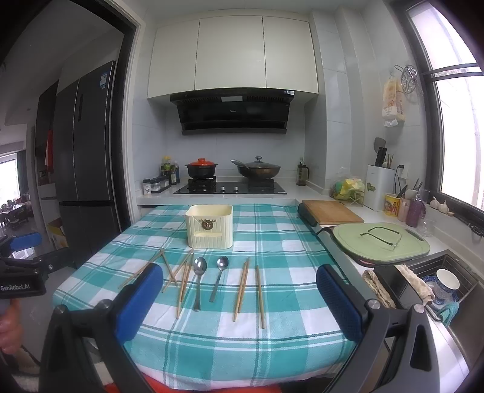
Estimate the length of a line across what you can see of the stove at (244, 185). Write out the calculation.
Real size ≈ 70.3 cm
Edge pixels: (187, 185), (279, 185)
Size in the image = 279 - 187 = 92 px
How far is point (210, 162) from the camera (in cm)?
133.5
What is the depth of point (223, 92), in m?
1.087
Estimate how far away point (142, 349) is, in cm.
24.8
